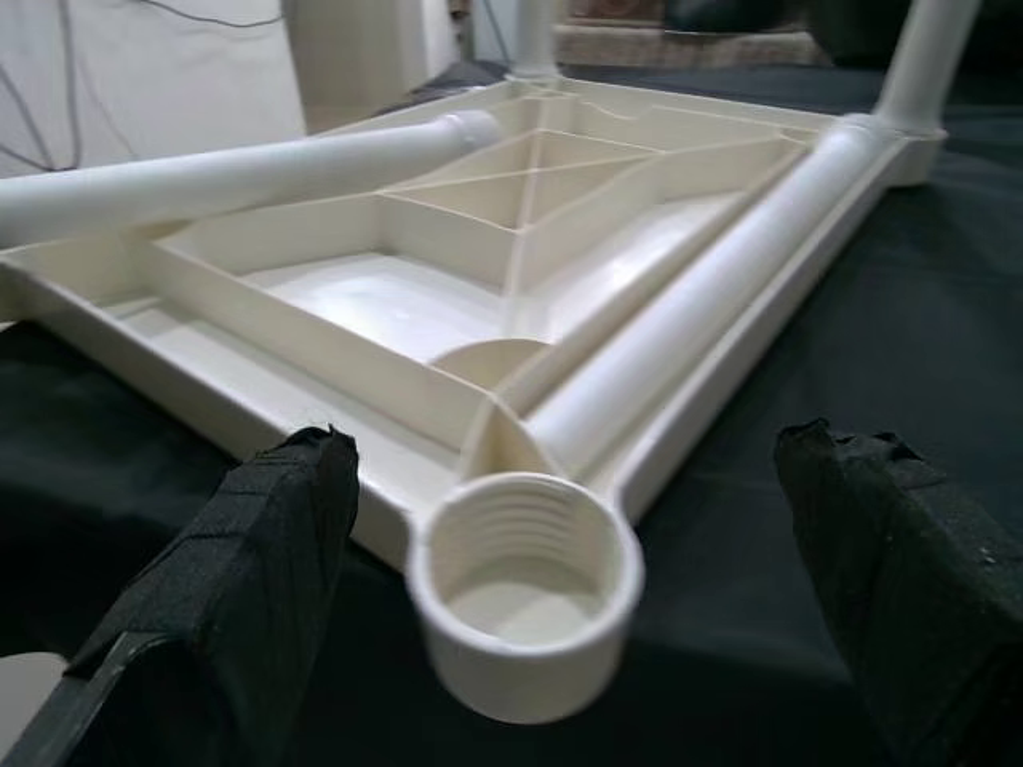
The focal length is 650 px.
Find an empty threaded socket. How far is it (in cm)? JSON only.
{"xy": [526, 584], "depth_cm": 17.0}
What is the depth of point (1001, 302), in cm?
34.1
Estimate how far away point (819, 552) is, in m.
0.091
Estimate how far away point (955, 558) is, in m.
0.065
